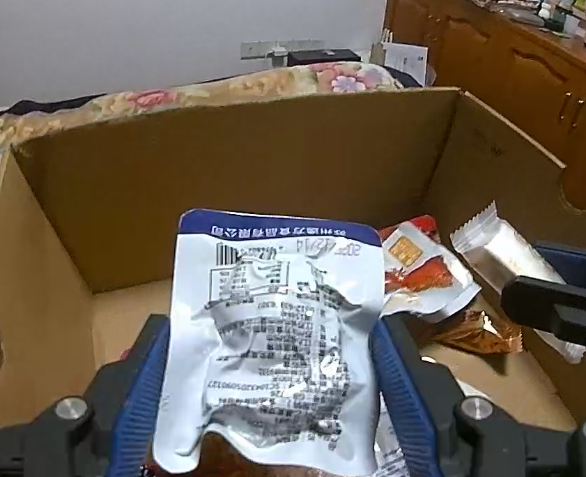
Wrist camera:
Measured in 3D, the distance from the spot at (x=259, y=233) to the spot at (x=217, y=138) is 12 cm.
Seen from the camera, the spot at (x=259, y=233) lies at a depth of 14 cm.
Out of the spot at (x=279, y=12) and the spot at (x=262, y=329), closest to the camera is the spot at (x=262, y=329).
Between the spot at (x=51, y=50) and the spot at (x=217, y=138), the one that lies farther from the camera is the spot at (x=51, y=50).
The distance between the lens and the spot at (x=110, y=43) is 159 cm.
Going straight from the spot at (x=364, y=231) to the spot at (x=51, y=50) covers 187 cm.
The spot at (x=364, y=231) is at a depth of 14 cm.
